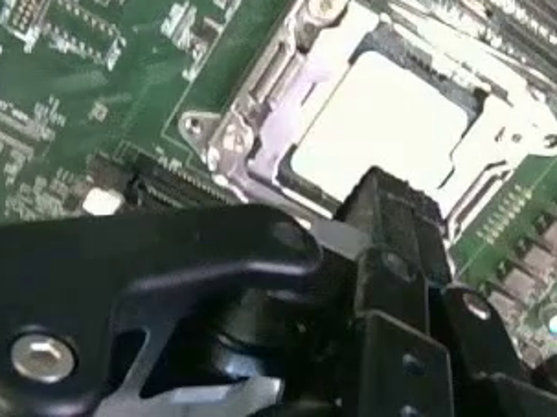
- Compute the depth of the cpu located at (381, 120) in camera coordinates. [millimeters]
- about 216 mm
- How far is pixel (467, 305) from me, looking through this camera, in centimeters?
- about 12.5 cm
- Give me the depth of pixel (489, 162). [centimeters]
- about 22.6 cm
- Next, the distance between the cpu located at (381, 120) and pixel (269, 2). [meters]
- about 0.046 m
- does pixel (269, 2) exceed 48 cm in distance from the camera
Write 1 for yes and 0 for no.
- 0
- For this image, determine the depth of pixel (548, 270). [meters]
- about 0.245 m
